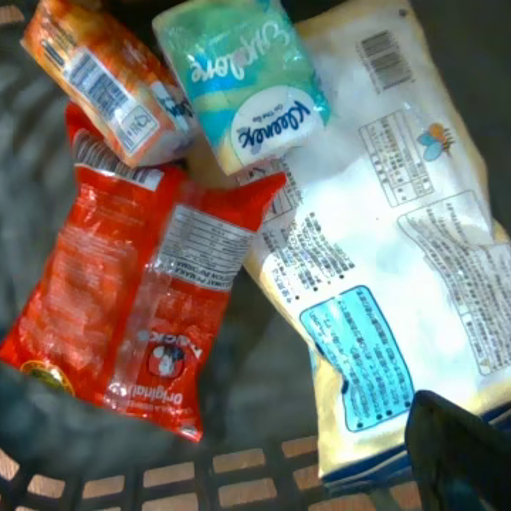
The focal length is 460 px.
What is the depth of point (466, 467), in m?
0.07
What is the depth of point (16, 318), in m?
0.25
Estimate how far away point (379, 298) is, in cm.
20.2
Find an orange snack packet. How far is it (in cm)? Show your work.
Pixel: (111, 335)
Endpoints: (92, 402), (169, 165)
Span in pixels = sqrt((169 - 92)^2 + (402 - 165)^2) = 249 px
Real span ≈ 11.6 cm
Distance from the camera = focal length * real span / span in pixels = 460 * 11.6 / 249 = 21.4 cm
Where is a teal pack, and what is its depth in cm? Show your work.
Pixel: (230, 43)
Endpoints: (190, 99), (301, 44)
Span in pixels = sqrt((301 - 190)^2 + (99 - 44)^2) = 124 px
Real span ≈ 4.8 cm
Distance from the camera = focal length * real span / span in pixels = 460 * 4.8 / 124 = 17.8 cm
